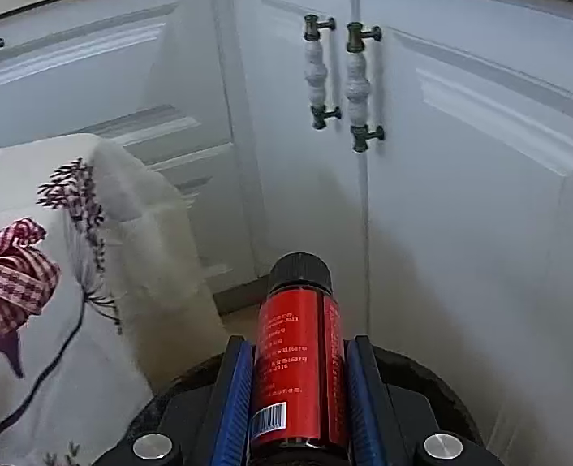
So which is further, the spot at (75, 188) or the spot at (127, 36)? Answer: The spot at (127, 36).
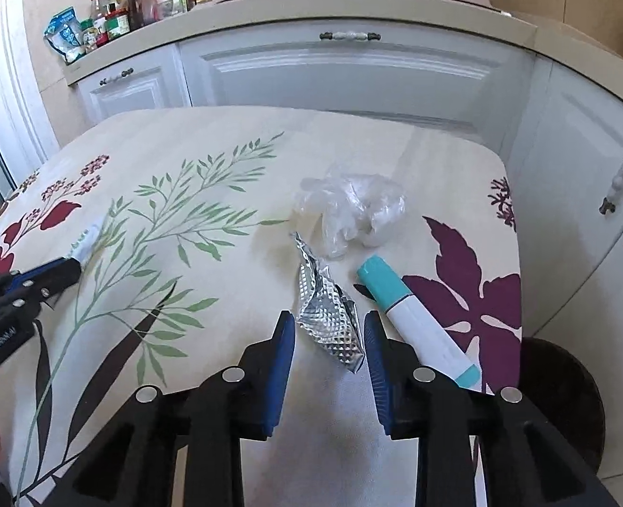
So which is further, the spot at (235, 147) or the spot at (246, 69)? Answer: The spot at (246, 69).
